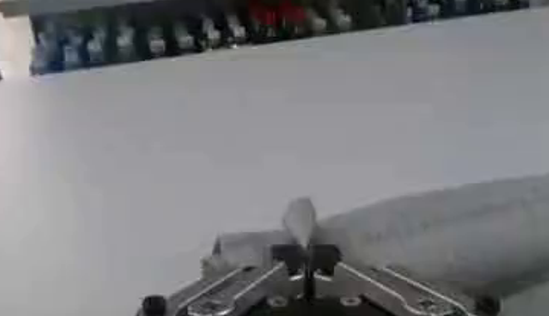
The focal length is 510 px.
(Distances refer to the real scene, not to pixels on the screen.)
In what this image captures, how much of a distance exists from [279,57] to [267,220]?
260 millimetres

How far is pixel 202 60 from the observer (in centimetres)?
51.4

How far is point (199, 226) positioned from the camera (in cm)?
28.9

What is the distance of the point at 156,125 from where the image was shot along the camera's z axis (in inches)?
15.68

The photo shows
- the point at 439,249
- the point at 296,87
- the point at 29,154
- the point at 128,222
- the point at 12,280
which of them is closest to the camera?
the point at 439,249

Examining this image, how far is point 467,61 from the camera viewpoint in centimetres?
47.5

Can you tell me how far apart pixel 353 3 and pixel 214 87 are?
1.06 metres

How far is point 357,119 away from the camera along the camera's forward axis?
1.269 ft

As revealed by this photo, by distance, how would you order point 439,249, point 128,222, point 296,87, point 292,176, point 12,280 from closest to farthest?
point 439,249, point 12,280, point 128,222, point 292,176, point 296,87

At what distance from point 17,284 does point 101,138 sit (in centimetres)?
15.1

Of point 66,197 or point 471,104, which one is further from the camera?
point 471,104

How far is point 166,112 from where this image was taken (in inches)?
16.49

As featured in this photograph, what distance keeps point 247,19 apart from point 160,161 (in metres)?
1.13

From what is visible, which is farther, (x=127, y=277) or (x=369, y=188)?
(x=369, y=188)

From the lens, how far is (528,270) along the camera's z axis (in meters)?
0.24

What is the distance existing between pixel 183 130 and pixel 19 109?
167 mm

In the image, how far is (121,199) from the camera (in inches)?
12.42

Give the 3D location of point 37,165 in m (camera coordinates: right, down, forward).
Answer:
(-0.168, 0.005, 0.356)

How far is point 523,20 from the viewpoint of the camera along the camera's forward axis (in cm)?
56.6

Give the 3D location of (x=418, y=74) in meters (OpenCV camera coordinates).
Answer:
(0.132, -0.077, 0.458)

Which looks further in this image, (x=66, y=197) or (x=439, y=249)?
(x=66, y=197)

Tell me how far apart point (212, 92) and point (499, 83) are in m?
0.25

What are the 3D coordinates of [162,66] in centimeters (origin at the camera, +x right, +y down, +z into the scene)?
(-11.4, -9.3, 50.9)
